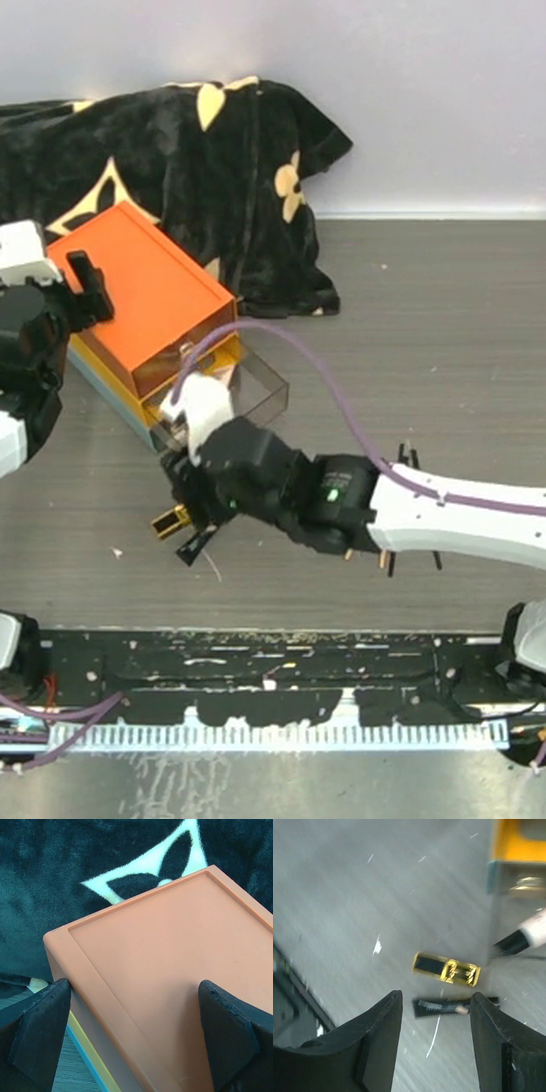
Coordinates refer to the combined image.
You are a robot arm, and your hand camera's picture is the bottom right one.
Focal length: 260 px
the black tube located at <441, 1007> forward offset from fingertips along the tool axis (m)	0.069
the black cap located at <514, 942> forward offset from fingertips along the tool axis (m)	0.066
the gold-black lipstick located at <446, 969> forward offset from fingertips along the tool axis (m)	0.099
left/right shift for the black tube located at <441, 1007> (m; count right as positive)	0.005
